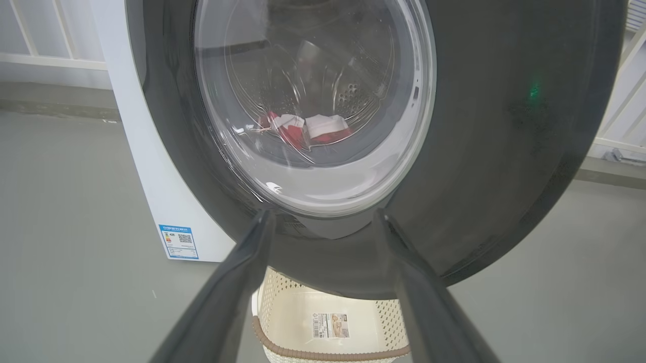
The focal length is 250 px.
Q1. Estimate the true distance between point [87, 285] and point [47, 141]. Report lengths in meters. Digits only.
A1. 0.792

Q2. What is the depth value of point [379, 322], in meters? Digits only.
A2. 0.543

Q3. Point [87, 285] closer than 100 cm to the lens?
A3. yes

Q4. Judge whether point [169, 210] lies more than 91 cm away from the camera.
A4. no

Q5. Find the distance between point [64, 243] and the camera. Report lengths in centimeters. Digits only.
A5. 61.6

